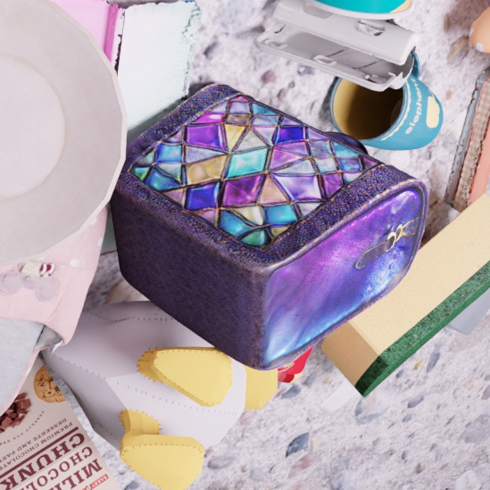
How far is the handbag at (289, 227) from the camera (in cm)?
67.2
